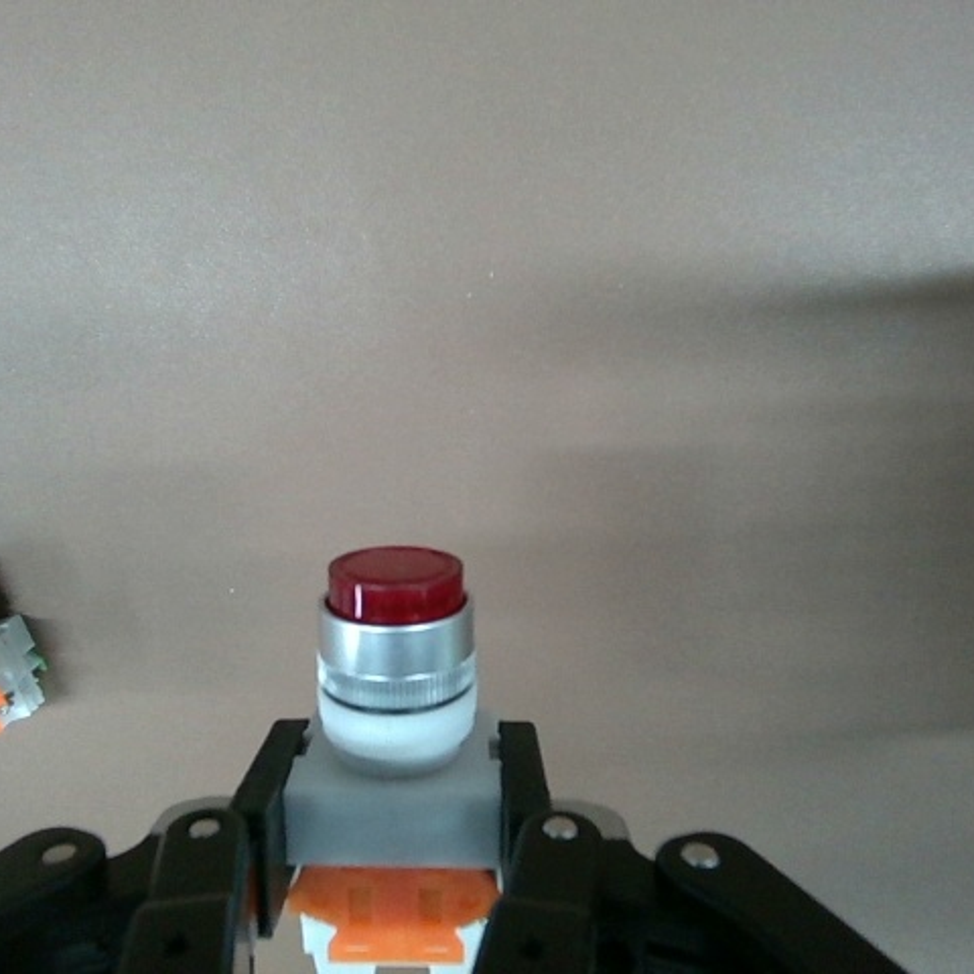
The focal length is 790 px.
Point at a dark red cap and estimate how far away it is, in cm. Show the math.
Pixel: (378, 587)
Edges: (329, 585), (463, 585)
Size in the image = 463 - 329 = 134 px
True size ≈ 2.2 cm
Distance = focal length * true size / size in the image = 790 * 2.2 / 134 = 13.0 cm
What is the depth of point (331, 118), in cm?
25.1
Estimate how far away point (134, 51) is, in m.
0.248
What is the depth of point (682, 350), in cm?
26.7
